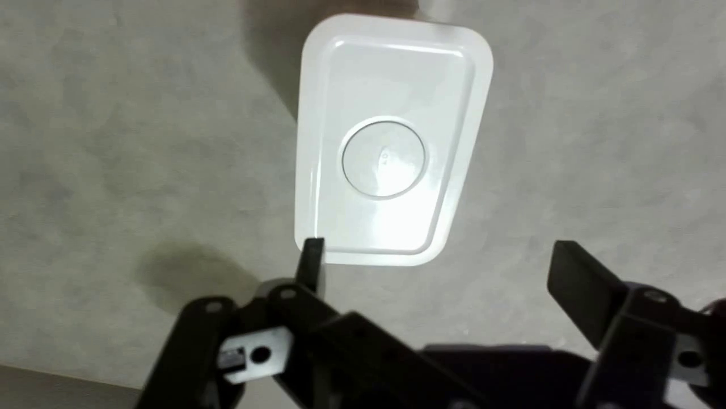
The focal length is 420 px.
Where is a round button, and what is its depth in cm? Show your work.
Position in the image: (384, 155)
Edges: (342, 159), (424, 159)
Apparent size = 424 - 342 = 82 px
Actual size ≈ 5.0 cm
Distance = focal length * actual size / apparent size = 420 * 5.0 / 82 = 25.6 cm
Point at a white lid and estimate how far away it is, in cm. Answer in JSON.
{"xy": [397, 72], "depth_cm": 22.6}
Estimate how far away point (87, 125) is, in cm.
39.7
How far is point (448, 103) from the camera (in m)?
0.237
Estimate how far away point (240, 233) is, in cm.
47.1
